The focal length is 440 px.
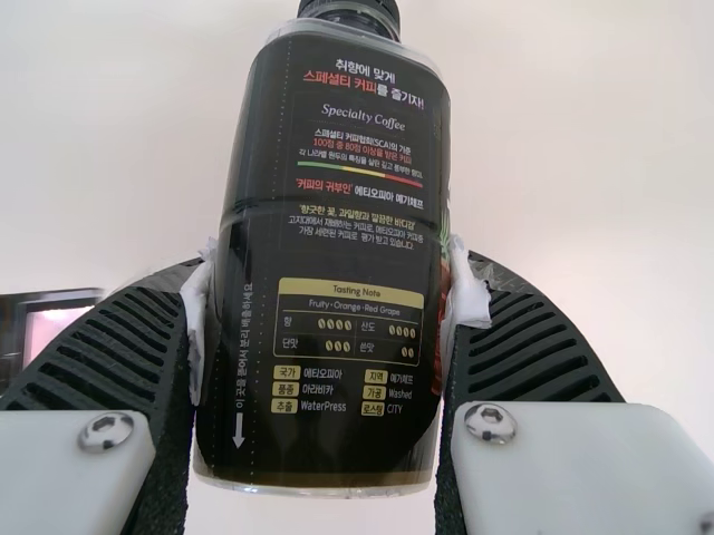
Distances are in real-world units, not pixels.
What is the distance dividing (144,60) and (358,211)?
21.9cm

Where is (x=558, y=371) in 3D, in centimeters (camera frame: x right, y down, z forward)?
(3.6, 1.9, 7.8)

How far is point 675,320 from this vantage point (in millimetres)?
212

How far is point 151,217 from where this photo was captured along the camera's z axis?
0.757 feet

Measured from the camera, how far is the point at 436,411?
96 mm

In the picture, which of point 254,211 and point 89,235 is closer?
point 254,211

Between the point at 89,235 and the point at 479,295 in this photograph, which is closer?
the point at 479,295

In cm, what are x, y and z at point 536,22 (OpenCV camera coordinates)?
(9.7, -13.4, 23.7)

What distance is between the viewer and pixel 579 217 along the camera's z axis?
221 mm

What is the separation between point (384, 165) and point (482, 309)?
38mm

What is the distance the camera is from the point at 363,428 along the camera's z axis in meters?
0.087

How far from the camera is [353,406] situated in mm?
87

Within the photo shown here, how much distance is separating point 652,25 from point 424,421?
0.852 ft

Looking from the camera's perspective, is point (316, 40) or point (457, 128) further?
point (457, 128)

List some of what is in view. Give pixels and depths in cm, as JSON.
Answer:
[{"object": "dark coffee bottle", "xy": [346, 234], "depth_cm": 9.2}]

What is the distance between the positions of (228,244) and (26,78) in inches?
9.53

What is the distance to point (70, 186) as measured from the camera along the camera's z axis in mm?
235

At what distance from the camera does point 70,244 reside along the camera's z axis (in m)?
0.231
